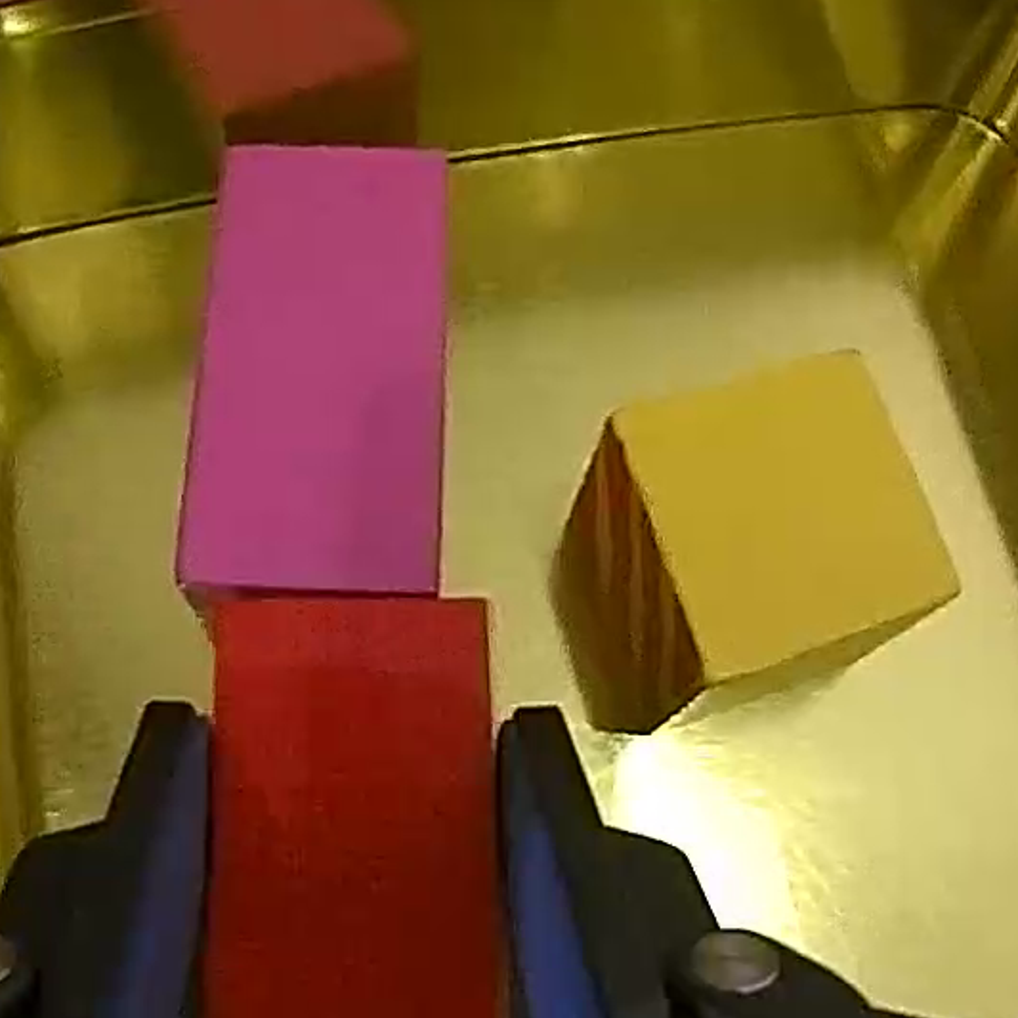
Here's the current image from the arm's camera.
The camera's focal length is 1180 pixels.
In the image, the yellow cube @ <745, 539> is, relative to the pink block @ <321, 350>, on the right.
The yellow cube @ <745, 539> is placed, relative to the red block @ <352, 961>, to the right in this shot.
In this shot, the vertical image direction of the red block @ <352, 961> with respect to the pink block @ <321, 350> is down.
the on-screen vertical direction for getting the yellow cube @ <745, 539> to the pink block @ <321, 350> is up
